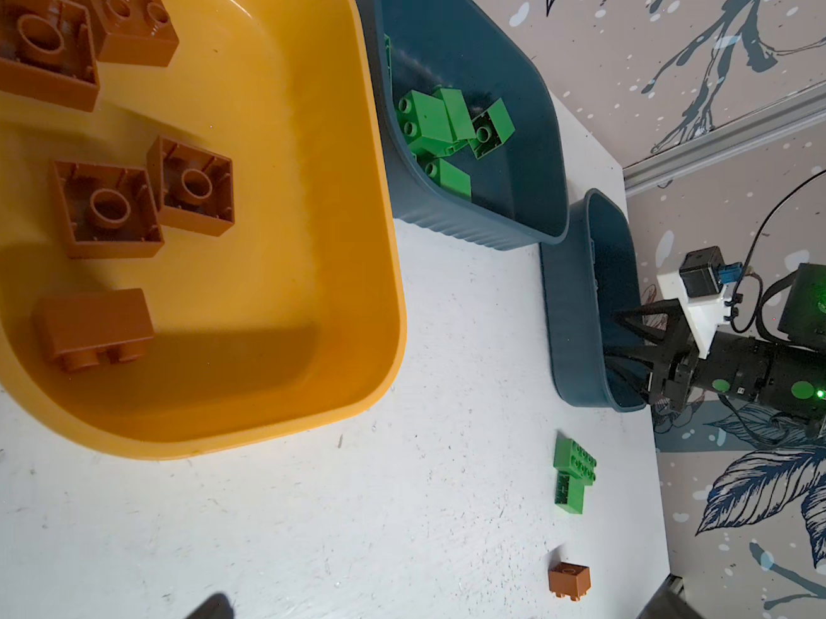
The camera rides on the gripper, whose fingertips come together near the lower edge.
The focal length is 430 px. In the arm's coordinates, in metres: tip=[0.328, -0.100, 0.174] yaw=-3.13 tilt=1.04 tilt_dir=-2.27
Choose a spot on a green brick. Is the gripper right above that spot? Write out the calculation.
Green brick: at (424, 119)
Where the gripper would land: (177, 548)
Gap right in the picture ~ 0.115 m
Gap up in the picture ~ 0.273 m
Picture right, in the arm's axes = (cos(yaw), sin(yaw)) = (cos(-3.13), sin(-3.13)) = (-1.000, -0.012)
Picture up, in the arm's axes = (-sin(yaw), cos(yaw)) = (0.012, -1.000)
Move = gap right * picture right + gap up * picture up = 0.115 * (-1.000, -0.012) + 0.273 * (0.012, -1.000) = (-0.112, -0.274) m
Goal = tip + move = (0.328, -0.100) + (-0.112, -0.274) = (0.216, -0.374) m
Length of the move = sqrt((-0.112)**2 + (-0.274)**2) = 0.296 m
Lined up (within 0.02 m)? 0.296 >= 0.02, so no
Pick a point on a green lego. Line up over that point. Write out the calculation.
Green lego: at (495, 127)
Where the gripper would land: (177, 548)
Gap right in the picture ~ 0.208 m
Gap up in the picture ~ 0.327 m
Picture right, in the arm's axes = (cos(yaw), sin(yaw)) = (cos(-3.13), sin(-3.13)) = (-1.000, -0.012)
Picture up, in the arm's axes = (-sin(yaw), cos(yaw)) = (0.012, -1.000)
Move = gap right * picture right + gap up * picture up = 0.208 * (-1.000, -0.012) + 0.327 * (0.012, -1.000) = (-0.204, -0.329) m
Goal = tip + move = (0.328, -0.100) + (-0.204, -0.329) = (0.124, -0.429) m
Length of the move = sqrt((-0.204)**2 + (-0.329)**2) = 0.387 m
Lined up before moving (within 0.02 m)? 0.387 >= 0.02, so no
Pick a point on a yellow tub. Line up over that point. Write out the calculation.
Yellow tub: at (276, 303)
Where the gripper would land: (177, 548)
Gap right in the picture ~ 0.032 m
Gap up in the picture ~ 0.121 m
Picture right, in the arm's axes = (cos(yaw), sin(yaw)) = (cos(-3.13), sin(-3.13)) = (-1.000, -0.012)
Picture up, in the arm's axes = (-sin(yaw), cos(yaw)) = (0.012, -1.000)
Move = gap right * picture right + gap up * picture up = 0.032 * (-1.000, -0.012) + 0.121 * (0.012, -1.000) = (-0.031, -0.121) m
Goal = tip + move = (0.328, -0.100) + (-0.031, -0.121) = (0.297, -0.221) m
Length of the move = sqrt((-0.031)**2 + (-0.121)**2) = 0.125 m
Lined up before moving (within 0.02 m)? 0.125 >= 0.02, so no
